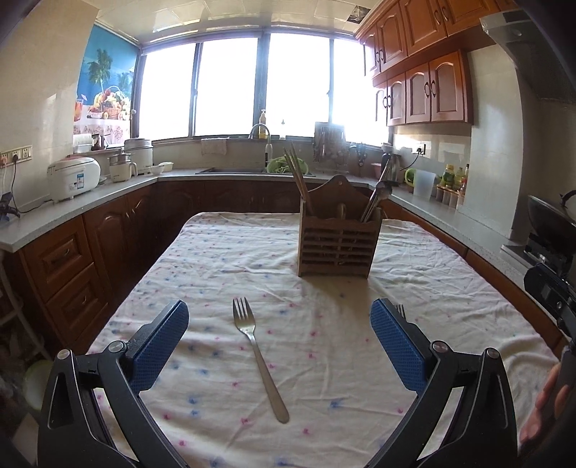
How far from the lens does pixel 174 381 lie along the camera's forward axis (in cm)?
18.6

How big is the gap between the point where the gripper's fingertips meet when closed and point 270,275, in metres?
0.280

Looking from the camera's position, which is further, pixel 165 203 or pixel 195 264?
pixel 165 203

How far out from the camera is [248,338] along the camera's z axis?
0.860 feet

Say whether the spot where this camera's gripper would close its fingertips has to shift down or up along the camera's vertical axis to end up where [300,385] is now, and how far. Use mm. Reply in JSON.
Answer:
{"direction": "down", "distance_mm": 126}

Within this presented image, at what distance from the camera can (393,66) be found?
40.86 inches

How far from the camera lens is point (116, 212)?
0.935 metres

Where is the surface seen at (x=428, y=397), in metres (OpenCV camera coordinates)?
(0.043, 0.046, 0.039)

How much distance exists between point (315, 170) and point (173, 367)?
66.71 inches

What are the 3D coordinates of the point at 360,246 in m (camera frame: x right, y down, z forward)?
(0.151, 0.019, 0.385)

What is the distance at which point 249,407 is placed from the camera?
171 mm

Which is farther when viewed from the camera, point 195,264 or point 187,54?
point 187,54

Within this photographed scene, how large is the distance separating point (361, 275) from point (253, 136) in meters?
1.692

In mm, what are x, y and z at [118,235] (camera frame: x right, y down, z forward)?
(-840, -6, 962)

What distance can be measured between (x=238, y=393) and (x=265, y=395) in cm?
2.8

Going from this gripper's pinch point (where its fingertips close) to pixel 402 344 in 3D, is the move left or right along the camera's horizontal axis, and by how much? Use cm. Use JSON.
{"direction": "right", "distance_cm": 5.1}

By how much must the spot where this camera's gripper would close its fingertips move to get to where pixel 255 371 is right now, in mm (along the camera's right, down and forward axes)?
(-25, 116, 85)

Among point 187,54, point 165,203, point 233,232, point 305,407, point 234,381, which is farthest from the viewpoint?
point 187,54

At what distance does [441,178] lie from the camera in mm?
1139

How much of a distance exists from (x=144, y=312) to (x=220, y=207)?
46.87 inches

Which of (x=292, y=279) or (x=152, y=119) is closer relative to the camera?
(x=292, y=279)

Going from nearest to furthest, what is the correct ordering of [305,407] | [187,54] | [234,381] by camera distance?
[305,407], [234,381], [187,54]

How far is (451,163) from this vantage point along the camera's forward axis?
1.081 meters

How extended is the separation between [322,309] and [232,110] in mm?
2061

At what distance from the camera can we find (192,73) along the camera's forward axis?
5.436 feet

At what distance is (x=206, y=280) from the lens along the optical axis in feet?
1.233

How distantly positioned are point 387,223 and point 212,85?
2035 millimetres
